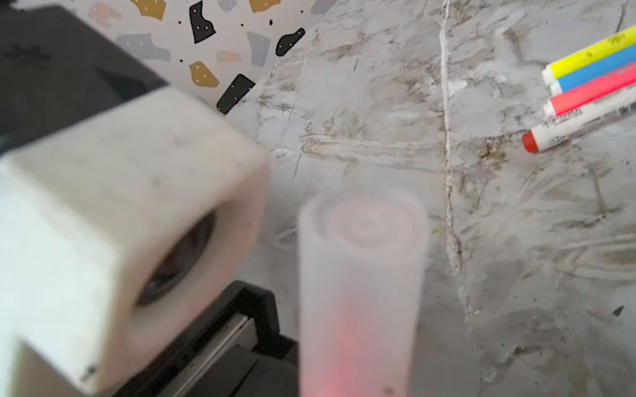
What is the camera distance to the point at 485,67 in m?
0.390

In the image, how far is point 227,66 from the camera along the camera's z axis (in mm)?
641

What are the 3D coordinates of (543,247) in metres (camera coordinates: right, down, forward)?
(0.139, 0.028, 0.284)

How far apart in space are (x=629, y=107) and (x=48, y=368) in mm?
335

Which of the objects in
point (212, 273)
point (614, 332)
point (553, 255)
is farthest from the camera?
point (553, 255)

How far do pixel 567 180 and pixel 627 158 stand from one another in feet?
0.120

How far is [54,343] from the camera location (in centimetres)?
6.8

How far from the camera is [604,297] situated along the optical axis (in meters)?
0.250

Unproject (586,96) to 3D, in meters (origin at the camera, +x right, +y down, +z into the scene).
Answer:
(0.182, -0.065, 0.304)

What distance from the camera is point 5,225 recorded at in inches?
2.50

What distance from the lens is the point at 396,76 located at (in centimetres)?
45.0

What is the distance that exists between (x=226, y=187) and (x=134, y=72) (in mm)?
24

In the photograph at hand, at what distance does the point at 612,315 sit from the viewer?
0.243m

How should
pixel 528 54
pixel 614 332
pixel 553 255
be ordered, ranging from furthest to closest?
pixel 528 54 > pixel 553 255 > pixel 614 332

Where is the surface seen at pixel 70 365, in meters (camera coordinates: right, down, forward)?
(-0.032, 0.020, 0.068)

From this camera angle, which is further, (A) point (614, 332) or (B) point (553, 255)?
(B) point (553, 255)

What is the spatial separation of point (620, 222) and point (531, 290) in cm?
6.3

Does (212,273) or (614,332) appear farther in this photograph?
(614,332)

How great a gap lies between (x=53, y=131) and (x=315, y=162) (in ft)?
1.271

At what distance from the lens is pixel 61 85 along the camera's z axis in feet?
0.232

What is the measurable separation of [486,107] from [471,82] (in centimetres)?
3.5

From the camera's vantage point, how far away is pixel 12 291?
6.8 cm

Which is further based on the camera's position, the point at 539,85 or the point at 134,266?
the point at 539,85
